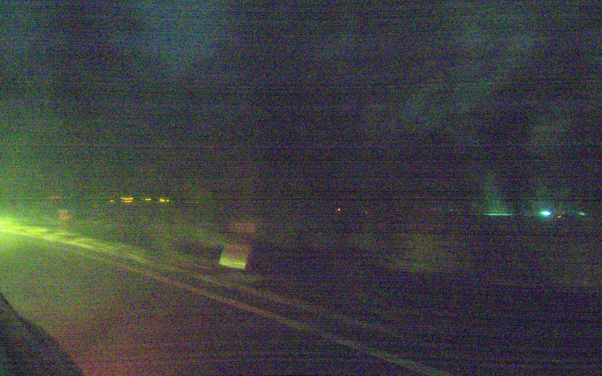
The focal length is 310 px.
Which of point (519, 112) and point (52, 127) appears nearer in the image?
point (519, 112)

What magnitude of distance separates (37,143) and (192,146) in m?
13.0

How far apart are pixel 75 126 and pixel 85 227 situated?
6.34 metres

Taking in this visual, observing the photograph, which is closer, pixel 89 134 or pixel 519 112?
pixel 519 112

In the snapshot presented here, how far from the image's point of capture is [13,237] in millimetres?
10594

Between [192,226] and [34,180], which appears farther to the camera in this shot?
[34,180]

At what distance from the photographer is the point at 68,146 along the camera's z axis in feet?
68.1

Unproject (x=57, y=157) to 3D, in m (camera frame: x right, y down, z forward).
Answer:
(-15.41, -1.85, 20.17)

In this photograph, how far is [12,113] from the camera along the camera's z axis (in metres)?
17.2

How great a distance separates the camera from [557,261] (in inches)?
366

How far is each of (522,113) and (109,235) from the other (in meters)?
20.5

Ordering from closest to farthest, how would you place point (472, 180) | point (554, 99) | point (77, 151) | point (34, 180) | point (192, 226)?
1. point (472, 180)
2. point (192, 226)
3. point (554, 99)
4. point (77, 151)
5. point (34, 180)

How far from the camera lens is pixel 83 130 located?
19051mm

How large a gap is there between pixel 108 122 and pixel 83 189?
4.49 meters

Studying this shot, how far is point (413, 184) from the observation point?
7.91 metres

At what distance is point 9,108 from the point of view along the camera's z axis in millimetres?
18351

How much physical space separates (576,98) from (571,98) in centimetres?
71

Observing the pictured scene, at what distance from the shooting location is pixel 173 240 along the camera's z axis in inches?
524

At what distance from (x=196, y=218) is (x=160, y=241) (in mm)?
2332

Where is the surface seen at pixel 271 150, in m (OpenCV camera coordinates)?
(-1.58, -2.25, 19.67)

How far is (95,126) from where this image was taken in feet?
63.3

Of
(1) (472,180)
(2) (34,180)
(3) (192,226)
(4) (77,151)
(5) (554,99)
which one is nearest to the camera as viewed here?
(1) (472,180)

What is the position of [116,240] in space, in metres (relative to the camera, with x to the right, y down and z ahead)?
(-6.29, 1.83, 10.94)
